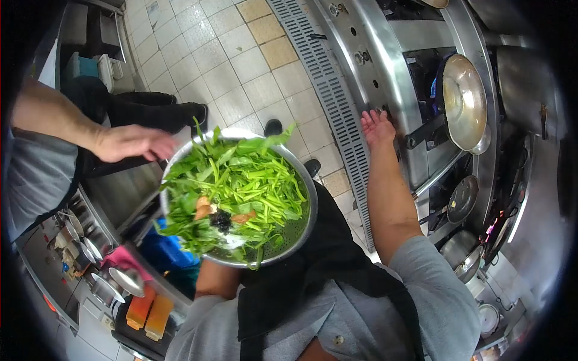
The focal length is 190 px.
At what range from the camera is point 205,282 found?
1.047 ft

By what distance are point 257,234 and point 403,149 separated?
0.49 metres

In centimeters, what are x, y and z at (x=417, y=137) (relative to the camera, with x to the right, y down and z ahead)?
(24.7, -8.4, 28.9)

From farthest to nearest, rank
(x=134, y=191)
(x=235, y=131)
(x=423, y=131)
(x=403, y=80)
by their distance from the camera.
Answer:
(x=235, y=131), (x=134, y=191), (x=403, y=80), (x=423, y=131)

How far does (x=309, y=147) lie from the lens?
1227mm

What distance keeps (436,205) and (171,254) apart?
1205mm

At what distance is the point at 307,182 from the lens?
24.1cm

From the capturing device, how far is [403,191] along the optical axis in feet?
1.10

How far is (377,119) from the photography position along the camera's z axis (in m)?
0.51

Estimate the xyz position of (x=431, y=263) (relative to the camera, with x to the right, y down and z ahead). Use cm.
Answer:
(20.2, 11.7, 18.5)

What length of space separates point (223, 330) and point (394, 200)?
1.189 feet

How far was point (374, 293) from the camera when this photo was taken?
0.18 metres

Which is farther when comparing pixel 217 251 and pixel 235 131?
pixel 235 131

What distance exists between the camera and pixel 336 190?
1360mm

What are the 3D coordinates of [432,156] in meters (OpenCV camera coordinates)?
(0.464, -0.079, 0.464)

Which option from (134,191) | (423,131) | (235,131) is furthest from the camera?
(235,131)

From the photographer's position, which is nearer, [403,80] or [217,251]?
[217,251]

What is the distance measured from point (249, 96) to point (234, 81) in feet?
0.48

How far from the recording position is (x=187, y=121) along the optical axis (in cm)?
86.2

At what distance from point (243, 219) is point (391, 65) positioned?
48.7 centimetres

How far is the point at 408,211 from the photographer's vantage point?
1.018ft

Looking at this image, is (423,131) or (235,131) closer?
(423,131)

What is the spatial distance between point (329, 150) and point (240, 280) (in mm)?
1057
